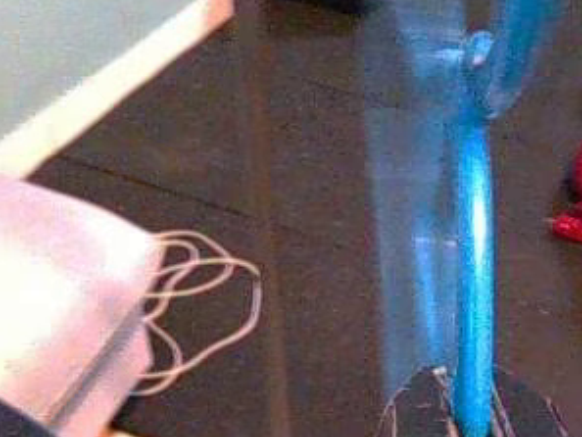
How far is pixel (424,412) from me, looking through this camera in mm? 85
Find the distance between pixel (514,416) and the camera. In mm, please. 83
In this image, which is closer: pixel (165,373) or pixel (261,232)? pixel (261,232)
